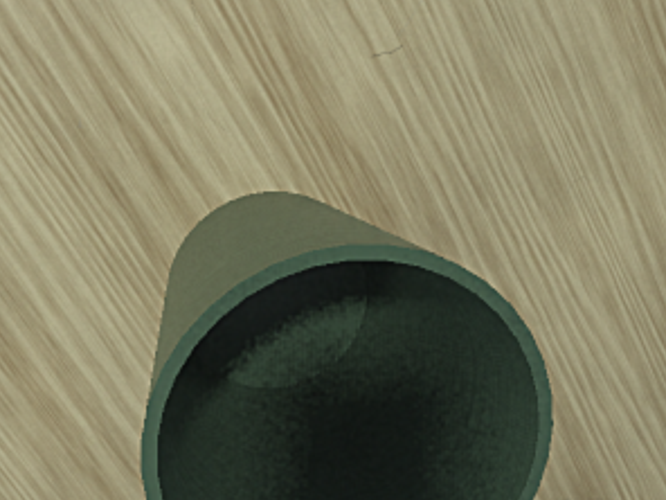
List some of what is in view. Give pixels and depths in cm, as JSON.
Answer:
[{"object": "cup", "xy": [336, 415], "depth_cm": 30.0}]

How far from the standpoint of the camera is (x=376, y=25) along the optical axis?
11.88 inches

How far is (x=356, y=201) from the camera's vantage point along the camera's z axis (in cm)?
31.3

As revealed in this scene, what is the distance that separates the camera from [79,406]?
0.312 metres

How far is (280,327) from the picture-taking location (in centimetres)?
31.4

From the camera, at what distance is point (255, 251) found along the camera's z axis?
22.7cm

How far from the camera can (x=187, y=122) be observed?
0.298 m

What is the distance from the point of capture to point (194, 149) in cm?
30.0

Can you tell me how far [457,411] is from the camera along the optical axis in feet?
0.860

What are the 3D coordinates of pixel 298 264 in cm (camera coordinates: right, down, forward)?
(-0.6, 0.3, 20.9)
